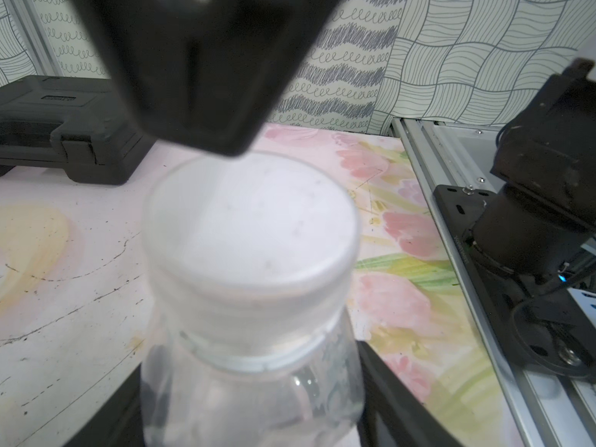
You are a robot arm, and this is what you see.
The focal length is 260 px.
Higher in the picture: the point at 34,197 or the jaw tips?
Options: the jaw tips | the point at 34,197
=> the point at 34,197
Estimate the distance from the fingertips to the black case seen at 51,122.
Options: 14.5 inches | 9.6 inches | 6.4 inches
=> 14.5 inches
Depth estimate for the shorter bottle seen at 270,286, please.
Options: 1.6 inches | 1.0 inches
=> 1.6 inches
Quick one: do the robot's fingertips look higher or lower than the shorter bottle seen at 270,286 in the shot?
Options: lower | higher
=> lower
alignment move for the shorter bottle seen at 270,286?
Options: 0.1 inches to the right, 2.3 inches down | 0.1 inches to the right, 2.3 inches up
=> 0.1 inches to the right, 2.3 inches up
